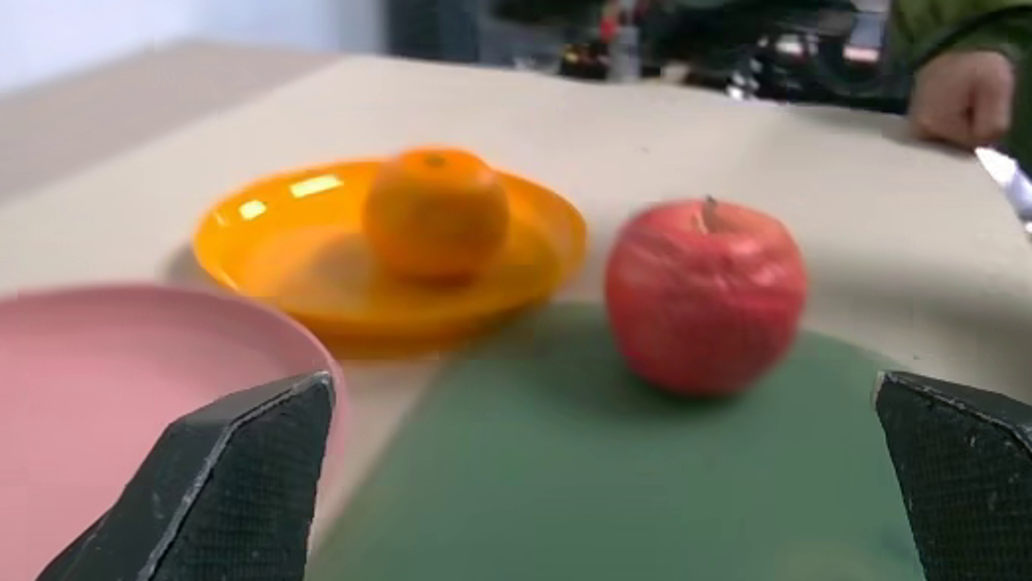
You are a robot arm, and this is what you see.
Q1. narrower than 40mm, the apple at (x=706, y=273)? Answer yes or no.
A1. no

